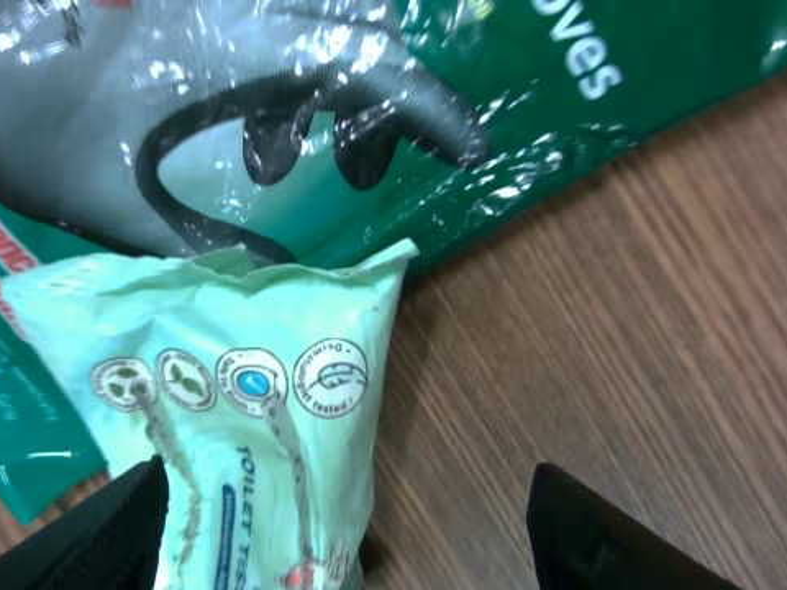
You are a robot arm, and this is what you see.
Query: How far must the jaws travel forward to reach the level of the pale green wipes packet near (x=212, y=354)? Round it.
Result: approximately 2 cm
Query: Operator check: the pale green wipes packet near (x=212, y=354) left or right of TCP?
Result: left
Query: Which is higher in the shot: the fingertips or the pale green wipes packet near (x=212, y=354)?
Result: the pale green wipes packet near (x=212, y=354)
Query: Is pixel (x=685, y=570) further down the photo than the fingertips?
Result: yes
